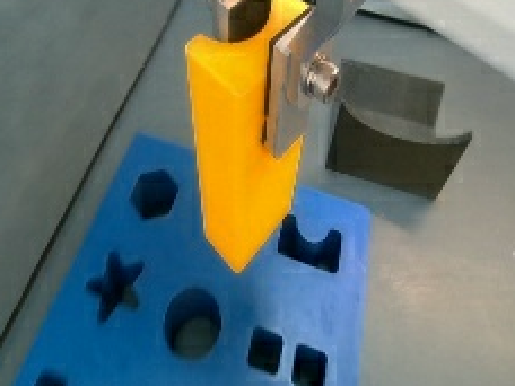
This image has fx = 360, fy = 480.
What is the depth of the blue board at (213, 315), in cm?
27.2
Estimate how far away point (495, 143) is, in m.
0.411
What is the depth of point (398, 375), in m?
0.295
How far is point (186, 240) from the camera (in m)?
0.295
